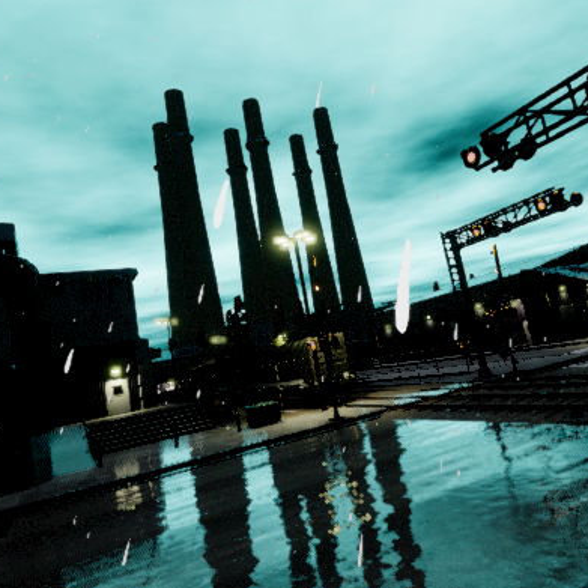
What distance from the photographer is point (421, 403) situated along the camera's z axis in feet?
75.9

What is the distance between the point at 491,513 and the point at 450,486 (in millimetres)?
1926

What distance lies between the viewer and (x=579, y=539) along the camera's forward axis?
6.81 metres

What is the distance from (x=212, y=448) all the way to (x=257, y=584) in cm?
1328

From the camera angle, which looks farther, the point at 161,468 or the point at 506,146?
the point at 161,468

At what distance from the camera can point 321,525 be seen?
949 centimetres

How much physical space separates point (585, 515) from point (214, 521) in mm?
7524

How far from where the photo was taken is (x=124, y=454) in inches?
953

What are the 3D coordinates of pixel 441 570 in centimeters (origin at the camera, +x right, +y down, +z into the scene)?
(206, 384, 674)

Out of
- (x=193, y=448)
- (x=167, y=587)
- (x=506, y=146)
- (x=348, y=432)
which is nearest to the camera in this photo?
(x=167, y=587)

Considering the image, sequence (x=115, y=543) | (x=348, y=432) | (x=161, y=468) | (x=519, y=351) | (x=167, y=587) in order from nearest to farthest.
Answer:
1. (x=167, y=587)
2. (x=115, y=543)
3. (x=161, y=468)
4. (x=348, y=432)
5. (x=519, y=351)

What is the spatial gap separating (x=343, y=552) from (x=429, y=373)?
32605 mm

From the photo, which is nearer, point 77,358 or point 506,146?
point 506,146

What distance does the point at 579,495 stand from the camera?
838 centimetres

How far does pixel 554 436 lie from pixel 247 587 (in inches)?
364

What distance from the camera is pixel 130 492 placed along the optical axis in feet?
52.9

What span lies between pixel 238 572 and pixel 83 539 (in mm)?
5614

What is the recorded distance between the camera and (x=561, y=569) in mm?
6126

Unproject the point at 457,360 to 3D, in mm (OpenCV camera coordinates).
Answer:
(18912, 7649, 54677)

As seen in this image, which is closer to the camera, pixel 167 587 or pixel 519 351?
pixel 167 587

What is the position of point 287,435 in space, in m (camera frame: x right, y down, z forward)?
(-0.19, 5.87, 20.23)

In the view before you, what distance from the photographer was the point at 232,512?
11598 millimetres

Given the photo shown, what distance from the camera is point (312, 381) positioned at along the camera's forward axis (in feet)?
94.7
